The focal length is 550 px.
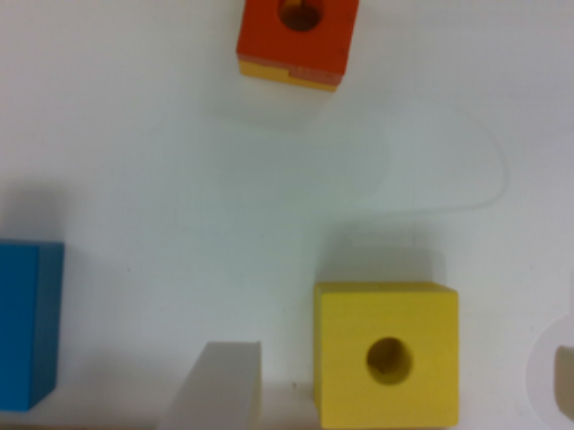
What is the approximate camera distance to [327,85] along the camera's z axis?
8.62 inches

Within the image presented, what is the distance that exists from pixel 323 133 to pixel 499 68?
0.08m

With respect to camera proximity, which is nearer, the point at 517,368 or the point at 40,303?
the point at 40,303

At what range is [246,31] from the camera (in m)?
0.20

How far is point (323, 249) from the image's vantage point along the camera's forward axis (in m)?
0.23

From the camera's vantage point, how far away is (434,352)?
0.20 metres

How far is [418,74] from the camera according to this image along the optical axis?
0.757ft

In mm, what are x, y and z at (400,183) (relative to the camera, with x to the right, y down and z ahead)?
(47, -13, 231)

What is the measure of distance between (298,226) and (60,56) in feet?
0.39

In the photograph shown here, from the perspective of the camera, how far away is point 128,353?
0.23 m

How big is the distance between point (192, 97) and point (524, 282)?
0.519 ft

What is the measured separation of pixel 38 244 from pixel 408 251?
14.4 centimetres

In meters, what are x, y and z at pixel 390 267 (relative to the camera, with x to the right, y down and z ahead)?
(0.043, 0.023, 0.230)

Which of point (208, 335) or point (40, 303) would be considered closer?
point (40, 303)

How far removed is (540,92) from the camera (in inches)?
9.14

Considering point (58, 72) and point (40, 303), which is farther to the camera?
point (58, 72)

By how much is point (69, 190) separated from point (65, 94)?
0.04m

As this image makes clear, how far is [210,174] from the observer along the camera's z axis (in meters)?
0.23

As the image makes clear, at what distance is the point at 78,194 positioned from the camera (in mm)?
227

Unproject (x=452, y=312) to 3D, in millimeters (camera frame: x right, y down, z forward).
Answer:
(60, 36, 202)

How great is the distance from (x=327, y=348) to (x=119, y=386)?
0.09 meters
